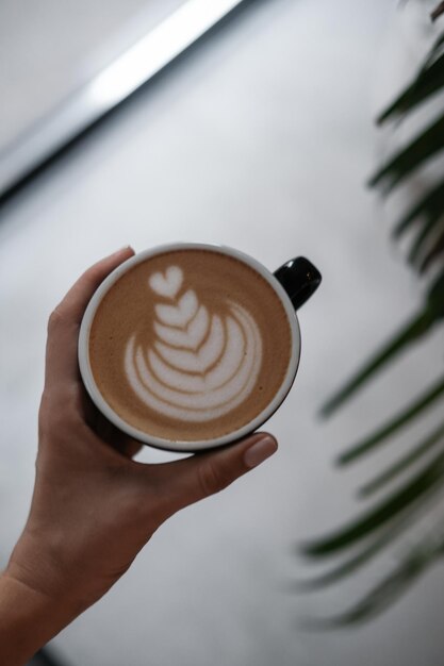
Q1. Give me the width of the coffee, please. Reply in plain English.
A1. Best guess: 3.4 inches.

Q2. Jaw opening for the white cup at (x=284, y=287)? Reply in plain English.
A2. Looks like 3.5 inches.

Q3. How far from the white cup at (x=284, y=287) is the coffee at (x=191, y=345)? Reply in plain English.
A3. Somewhere around 2.0 inches.

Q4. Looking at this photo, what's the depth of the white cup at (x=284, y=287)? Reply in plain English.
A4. Depth: 18.3 inches.

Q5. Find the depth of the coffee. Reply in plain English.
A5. Roughly 17.5 inches from the viewpoint.

